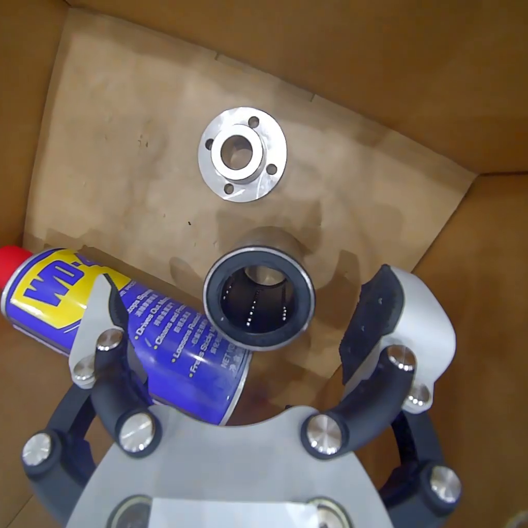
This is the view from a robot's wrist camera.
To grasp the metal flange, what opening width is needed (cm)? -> 5.4 centimetres
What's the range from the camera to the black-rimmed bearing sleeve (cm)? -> 14.3 centimetres
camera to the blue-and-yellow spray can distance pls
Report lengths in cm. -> 14.2 centimetres
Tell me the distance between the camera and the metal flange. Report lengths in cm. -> 15.3 centimetres
